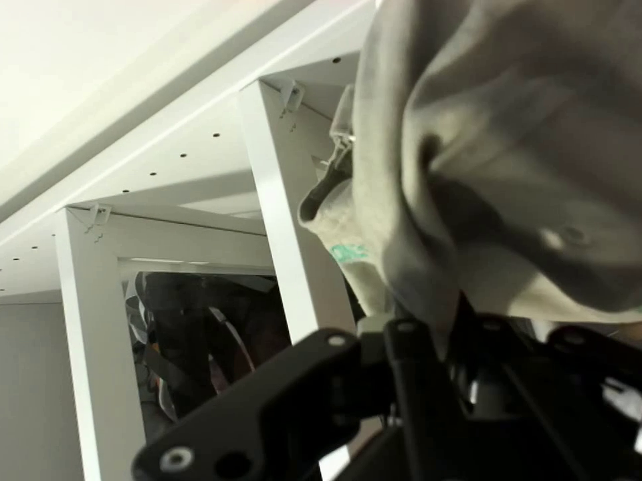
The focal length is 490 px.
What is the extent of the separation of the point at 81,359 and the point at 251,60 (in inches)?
9.06

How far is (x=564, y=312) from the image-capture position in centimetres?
16.3

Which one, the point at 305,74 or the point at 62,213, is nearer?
the point at 305,74

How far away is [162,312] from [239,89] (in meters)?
0.246

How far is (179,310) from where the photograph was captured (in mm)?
453

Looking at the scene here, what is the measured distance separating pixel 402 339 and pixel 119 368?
0.299m

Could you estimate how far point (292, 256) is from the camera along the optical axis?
24.9 cm

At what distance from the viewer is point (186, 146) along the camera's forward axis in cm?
32.2

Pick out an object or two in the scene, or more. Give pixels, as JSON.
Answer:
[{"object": "cap", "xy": [602, 174]}]

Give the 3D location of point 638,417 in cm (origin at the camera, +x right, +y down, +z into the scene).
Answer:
(6.9, 3.8, 10.4)

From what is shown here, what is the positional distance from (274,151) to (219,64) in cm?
8.1

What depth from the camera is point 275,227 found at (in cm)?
25.6

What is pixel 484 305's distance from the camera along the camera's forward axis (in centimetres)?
16.2

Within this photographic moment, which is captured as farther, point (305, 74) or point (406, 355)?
point (305, 74)

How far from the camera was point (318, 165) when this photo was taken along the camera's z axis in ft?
1.008

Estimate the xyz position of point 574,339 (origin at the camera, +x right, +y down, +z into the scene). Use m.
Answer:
(0.060, 0.024, 0.116)

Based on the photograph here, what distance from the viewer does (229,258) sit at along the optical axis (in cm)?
49.0

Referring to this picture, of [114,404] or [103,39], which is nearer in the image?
[103,39]
